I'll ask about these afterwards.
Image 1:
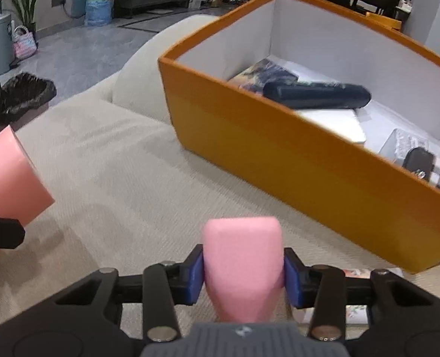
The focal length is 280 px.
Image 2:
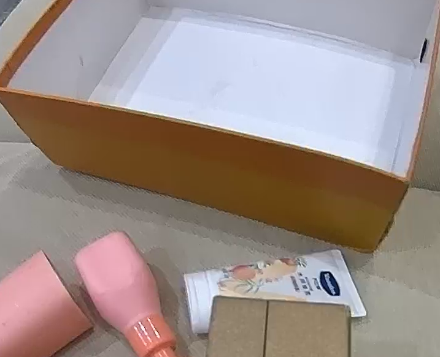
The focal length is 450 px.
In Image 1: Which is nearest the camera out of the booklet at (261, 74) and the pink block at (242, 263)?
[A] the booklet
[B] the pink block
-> [B] the pink block
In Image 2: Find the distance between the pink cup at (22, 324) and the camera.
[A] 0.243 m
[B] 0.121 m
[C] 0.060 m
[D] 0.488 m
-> [A] 0.243 m
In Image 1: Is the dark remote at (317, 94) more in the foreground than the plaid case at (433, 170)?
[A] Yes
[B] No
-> [B] No
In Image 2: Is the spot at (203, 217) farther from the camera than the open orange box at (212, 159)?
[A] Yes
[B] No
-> [A] Yes
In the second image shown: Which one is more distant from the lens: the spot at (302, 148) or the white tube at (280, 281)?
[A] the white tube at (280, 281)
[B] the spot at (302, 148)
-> [A] the white tube at (280, 281)
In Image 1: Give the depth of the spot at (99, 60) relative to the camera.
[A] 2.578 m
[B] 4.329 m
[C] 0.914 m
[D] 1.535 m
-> [D] 1.535 m
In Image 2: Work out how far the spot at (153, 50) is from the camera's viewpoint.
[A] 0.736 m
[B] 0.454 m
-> [B] 0.454 m
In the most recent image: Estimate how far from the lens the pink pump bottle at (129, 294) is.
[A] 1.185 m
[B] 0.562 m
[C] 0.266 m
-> [C] 0.266 m
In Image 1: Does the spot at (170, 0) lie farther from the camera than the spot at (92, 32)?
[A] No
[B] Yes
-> [B] Yes
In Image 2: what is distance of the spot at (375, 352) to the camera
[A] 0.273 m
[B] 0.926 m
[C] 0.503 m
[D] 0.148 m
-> [A] 0.273 m
